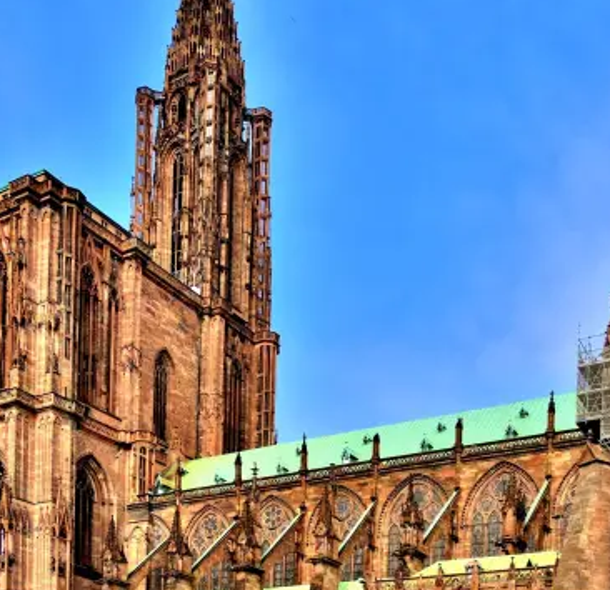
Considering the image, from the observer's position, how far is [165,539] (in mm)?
75062

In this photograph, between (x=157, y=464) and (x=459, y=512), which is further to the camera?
(x=157, y=464)

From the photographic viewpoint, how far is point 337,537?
63355mm

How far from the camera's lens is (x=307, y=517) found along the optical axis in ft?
223

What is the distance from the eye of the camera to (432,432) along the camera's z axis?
70528 mm

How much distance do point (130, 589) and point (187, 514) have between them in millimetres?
6171

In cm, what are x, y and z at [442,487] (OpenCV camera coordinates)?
(705, 987, 6482)

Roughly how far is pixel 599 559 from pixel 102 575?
33.2m

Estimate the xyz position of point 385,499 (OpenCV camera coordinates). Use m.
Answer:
(4.28, 10.81, 66.87)

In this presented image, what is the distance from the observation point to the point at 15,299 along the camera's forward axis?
73768mm

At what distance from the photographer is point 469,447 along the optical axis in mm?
64218

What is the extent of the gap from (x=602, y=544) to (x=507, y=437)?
15.5m

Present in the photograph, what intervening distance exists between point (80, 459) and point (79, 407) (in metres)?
3.21

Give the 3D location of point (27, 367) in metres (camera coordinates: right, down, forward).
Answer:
(-15.89, 4.15, 72.37)

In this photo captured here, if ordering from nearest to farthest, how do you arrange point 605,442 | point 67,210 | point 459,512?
point 605,442, point 459,512, point 67,210

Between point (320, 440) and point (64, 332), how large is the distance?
1683 cm

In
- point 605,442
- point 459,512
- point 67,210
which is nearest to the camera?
point 605,442

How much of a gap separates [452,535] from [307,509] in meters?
10.3

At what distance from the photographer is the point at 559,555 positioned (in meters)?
49.9

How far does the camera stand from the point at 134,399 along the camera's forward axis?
258 ft

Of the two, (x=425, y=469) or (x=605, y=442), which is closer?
(x=605, y=442)

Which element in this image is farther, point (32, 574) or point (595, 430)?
point (32, 574)

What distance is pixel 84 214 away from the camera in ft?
254
